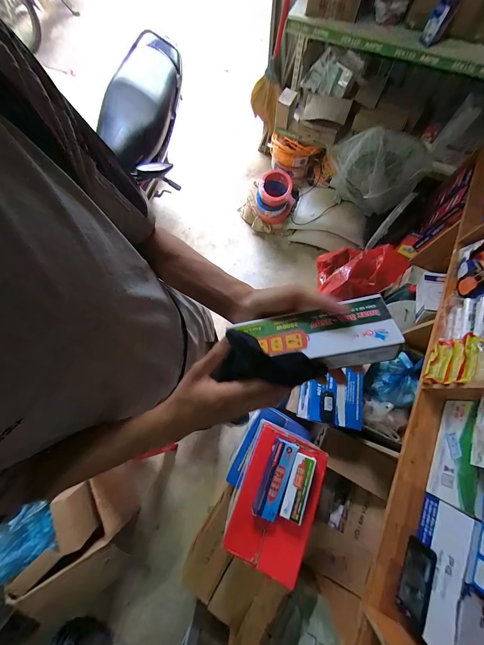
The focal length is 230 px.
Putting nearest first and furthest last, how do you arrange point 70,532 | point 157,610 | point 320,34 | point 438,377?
point 438,377 < point 70,532 < point 157,610 < point 320,34

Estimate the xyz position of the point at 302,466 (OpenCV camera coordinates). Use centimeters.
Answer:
(19.2, 45.6, 72.7)

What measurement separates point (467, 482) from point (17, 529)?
62.89 inches

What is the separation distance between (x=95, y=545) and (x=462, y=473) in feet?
4.40

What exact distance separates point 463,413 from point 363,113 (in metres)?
1.80

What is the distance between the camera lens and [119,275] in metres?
0.25

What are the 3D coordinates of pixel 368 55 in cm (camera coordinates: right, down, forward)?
(63.5, -134.5, 115.3)

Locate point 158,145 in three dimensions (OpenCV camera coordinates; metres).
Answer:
(-0.484, -1.024, 1.327)

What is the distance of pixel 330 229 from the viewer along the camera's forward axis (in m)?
1.58

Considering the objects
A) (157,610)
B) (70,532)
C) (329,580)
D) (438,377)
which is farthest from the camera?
(157,610)

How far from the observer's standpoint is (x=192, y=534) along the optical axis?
1190 mm

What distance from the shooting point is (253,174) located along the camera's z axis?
6.021 feet

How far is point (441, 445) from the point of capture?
683 mm

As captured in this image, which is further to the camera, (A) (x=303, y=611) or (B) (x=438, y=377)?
(A) (x=303, y=611)

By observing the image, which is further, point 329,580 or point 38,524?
point 38,524

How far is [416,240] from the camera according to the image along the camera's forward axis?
4.168ft

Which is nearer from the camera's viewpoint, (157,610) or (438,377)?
(438,377)

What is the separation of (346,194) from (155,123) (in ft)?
4.00

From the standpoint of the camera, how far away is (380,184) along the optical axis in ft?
4.56

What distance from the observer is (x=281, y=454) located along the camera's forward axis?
0.73m

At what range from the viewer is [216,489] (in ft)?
3.96

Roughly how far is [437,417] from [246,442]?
0.72 metres

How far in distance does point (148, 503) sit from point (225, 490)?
45.2 centimetres
